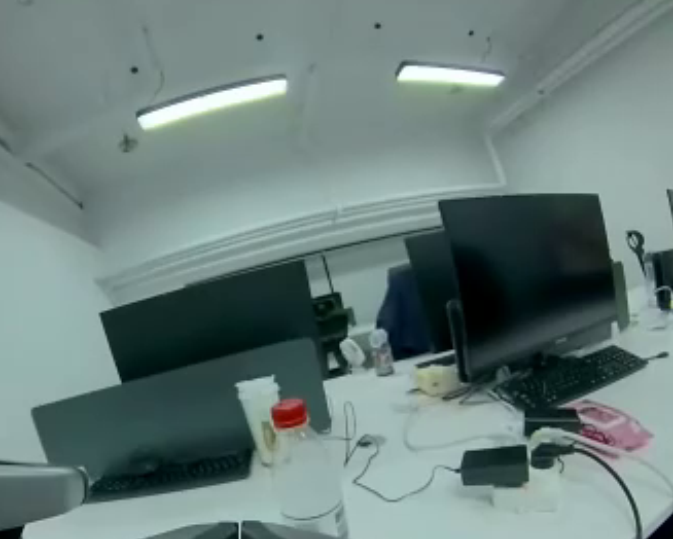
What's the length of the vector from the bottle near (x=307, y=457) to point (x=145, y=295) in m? Roughly 3.42 m
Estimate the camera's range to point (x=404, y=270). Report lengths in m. Roughly 1.58 m
